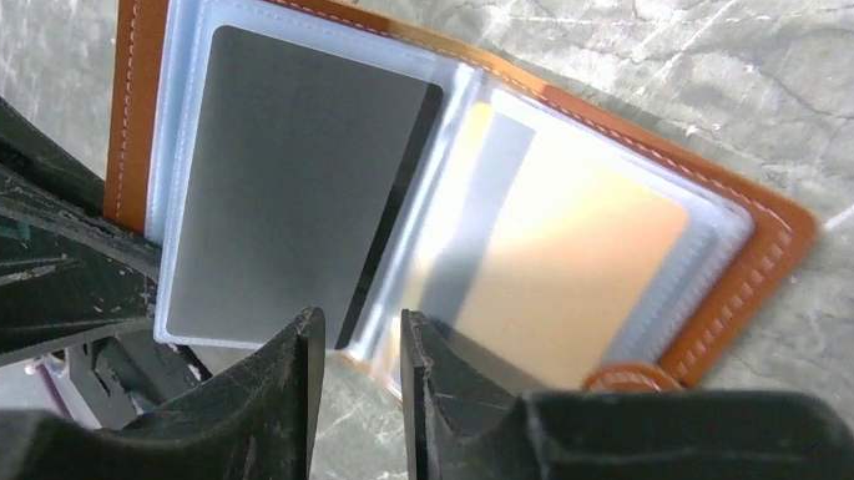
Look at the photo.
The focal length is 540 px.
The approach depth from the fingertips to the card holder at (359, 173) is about 2 cm.
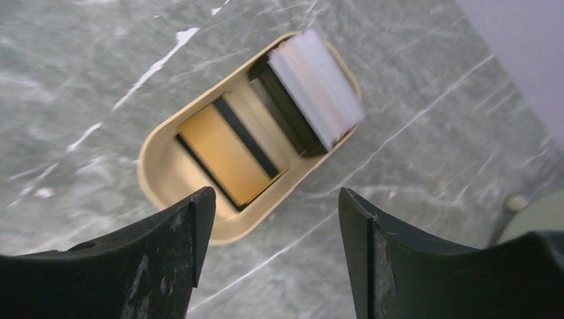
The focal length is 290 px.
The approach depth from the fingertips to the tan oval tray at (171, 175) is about 6 cm.
